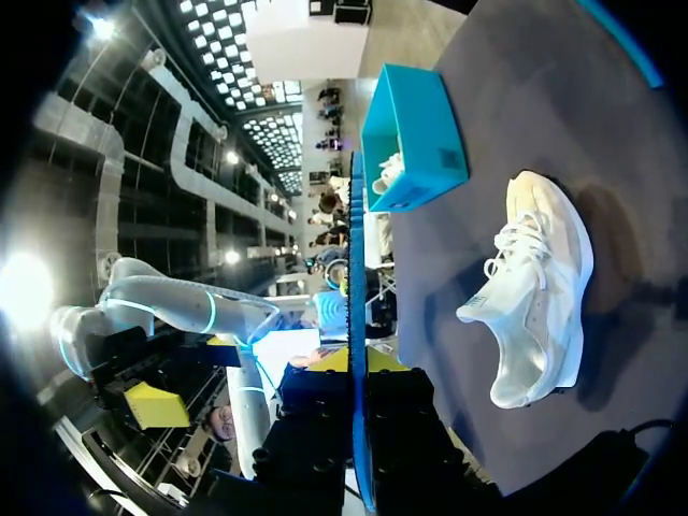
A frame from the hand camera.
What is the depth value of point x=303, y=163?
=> 6.62m
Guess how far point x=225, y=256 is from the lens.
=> 6.28m
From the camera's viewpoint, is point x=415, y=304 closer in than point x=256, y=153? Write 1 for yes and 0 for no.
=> 1
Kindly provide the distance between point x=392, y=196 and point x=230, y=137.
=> 8.00m
